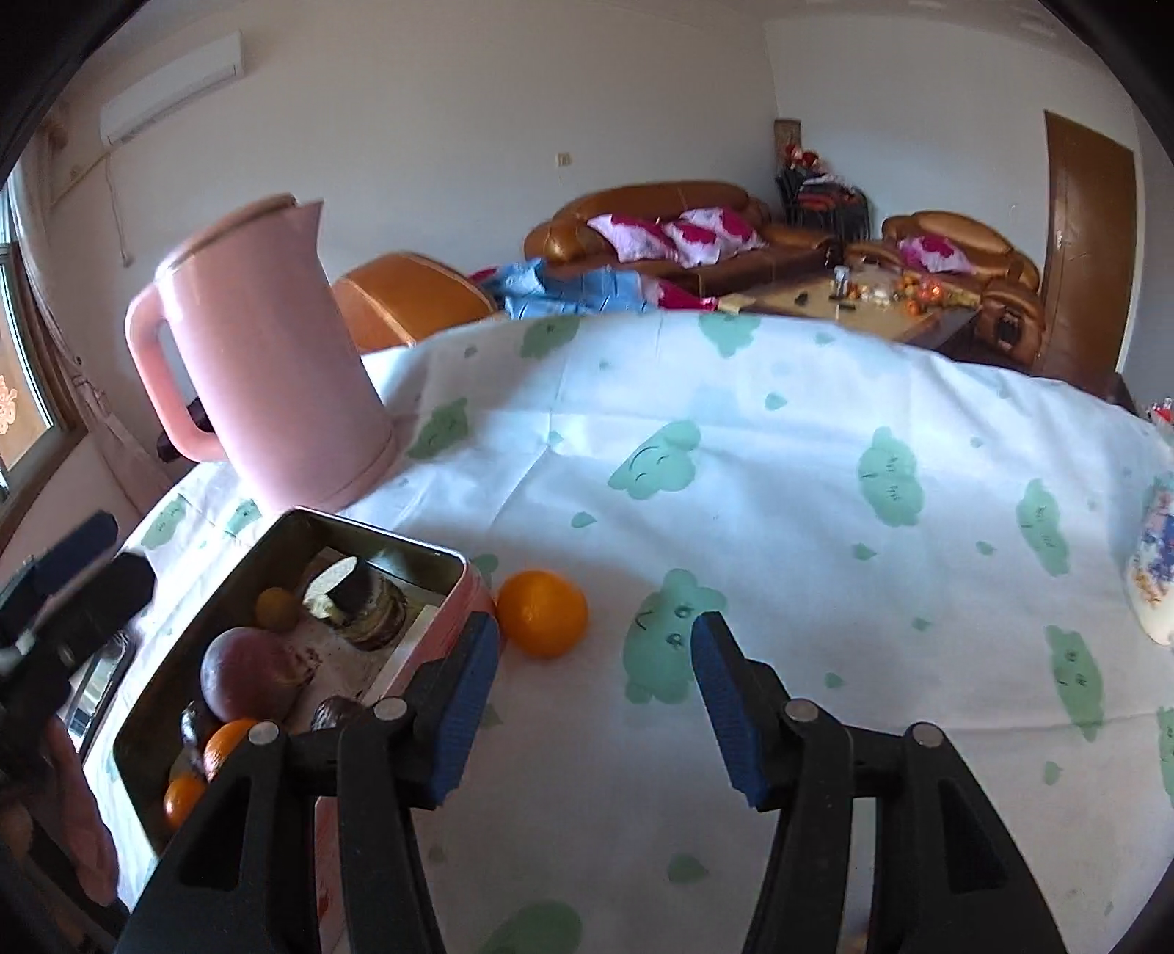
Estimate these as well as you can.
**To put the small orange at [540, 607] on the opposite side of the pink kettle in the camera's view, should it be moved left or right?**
left

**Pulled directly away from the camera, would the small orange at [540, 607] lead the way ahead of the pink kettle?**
no

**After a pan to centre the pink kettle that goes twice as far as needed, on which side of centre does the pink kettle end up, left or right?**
right

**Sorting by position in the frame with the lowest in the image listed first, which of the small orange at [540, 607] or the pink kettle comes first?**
the small orange

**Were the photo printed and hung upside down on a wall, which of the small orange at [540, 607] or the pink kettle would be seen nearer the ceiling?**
the small orange

